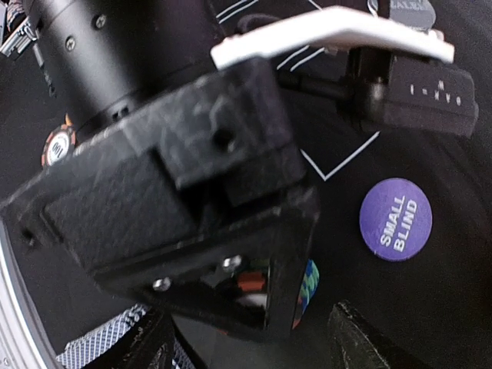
From the wrist cam's point of view, where is the purple disc relative to the gripper's aim, horizontally and vertically in cm? Spell it out.
Eight centimetres right / one centimetre up
With 3 centimetres more along my pointing direction, would I still be short of the purple disc? (yes/no)
Yes
